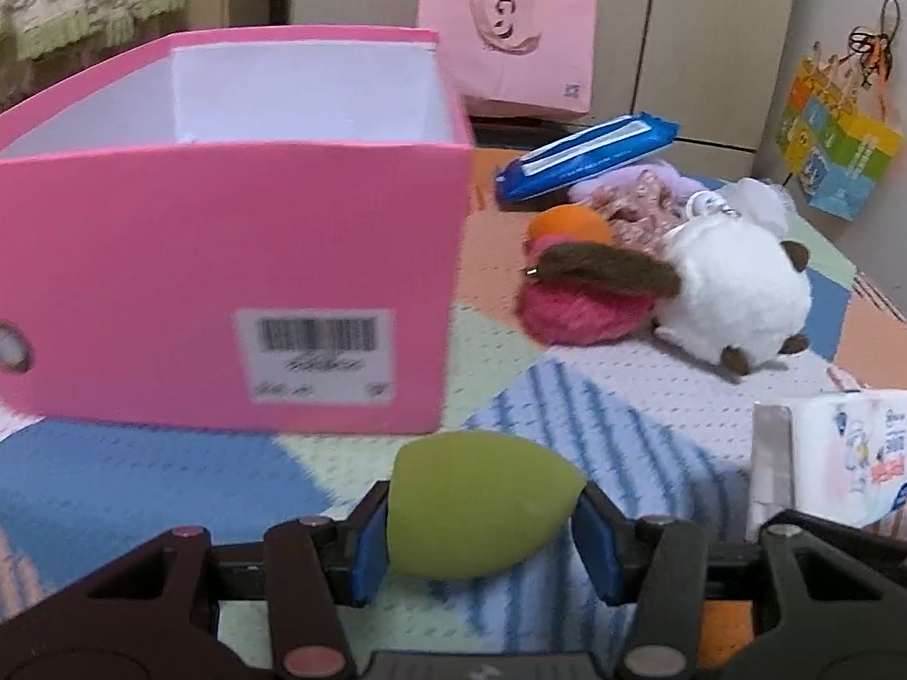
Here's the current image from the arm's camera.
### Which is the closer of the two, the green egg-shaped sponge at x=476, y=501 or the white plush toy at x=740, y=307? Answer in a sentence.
The green egg-shaped sponge is in front.

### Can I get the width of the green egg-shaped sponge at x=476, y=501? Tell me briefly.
Somewhere near 0.048 metres.

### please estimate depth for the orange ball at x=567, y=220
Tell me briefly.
Close to 0.308 metres.

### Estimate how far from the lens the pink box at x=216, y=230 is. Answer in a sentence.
It's roughly 0.152 metres from the lens.

